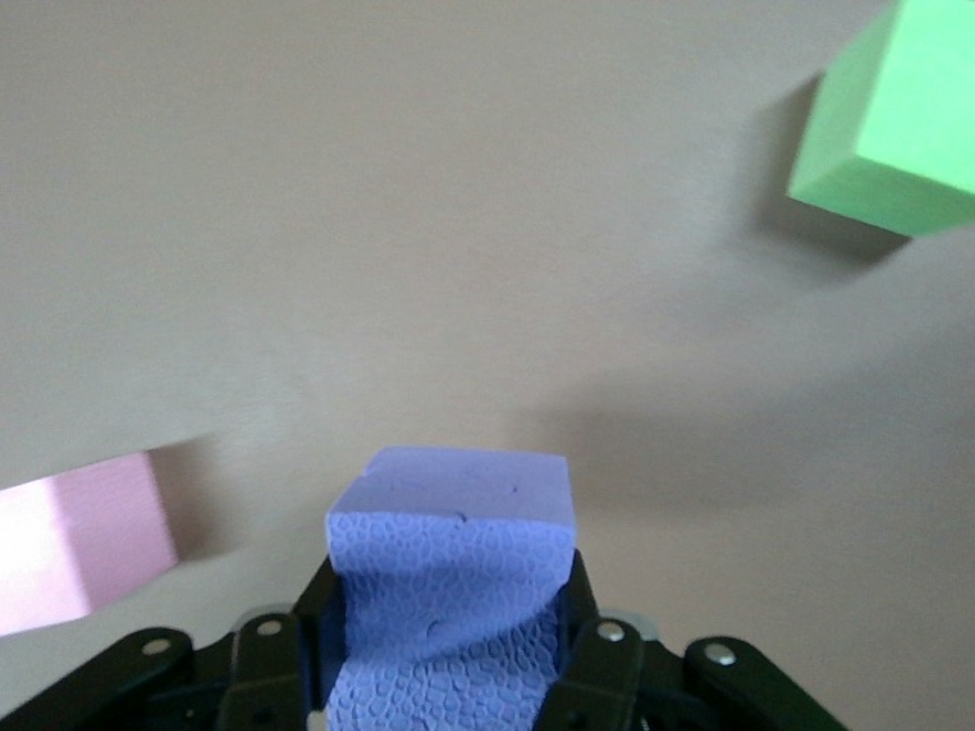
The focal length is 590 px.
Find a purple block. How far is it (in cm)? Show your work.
Location: (451, 541)
Opposite edges: (346, 588), (559, 588)
Size in pixels = 559 − 346 = 213 px
Actual size ≈ 4.8 cm
Depth = focal length × actual size ÷ size in pixels = 590 × 4.8 ÷ 213 = 13.3 cm
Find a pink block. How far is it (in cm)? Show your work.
Location: (86, 539)
Opposite edges: (55, 475), (92, 610)
Size in pixels = √((92 − 55)² + (610 − 475)²) = 140 px
Actual size ≈ 5.8 cm
Depth = focal length × actual size ÷ size in pixels = 590 × 5.8 ÷ 140 = 24.4 cm
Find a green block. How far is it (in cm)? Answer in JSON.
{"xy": [885, 160], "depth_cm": 19.5}
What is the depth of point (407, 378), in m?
0.280
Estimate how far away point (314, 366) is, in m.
0.284
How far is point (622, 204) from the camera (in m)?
0.266
